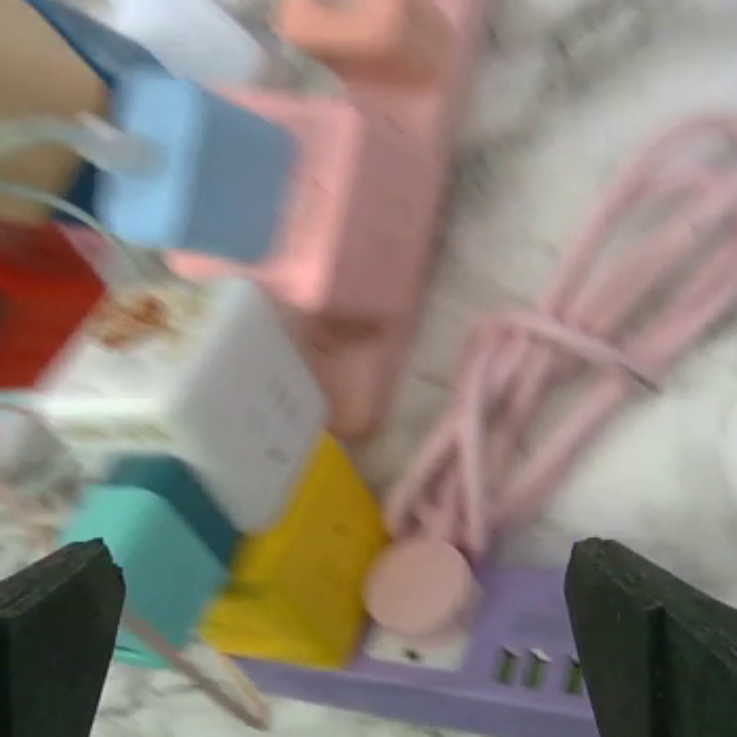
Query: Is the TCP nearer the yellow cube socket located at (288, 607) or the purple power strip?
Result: The yellow cube socket
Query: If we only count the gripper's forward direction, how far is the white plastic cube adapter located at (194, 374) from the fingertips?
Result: Approx. 7.4 cm
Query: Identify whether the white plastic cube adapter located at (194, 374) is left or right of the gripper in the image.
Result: Left
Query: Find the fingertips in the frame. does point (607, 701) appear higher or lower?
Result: Lower
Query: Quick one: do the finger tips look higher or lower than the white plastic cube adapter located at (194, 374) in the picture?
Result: Lower
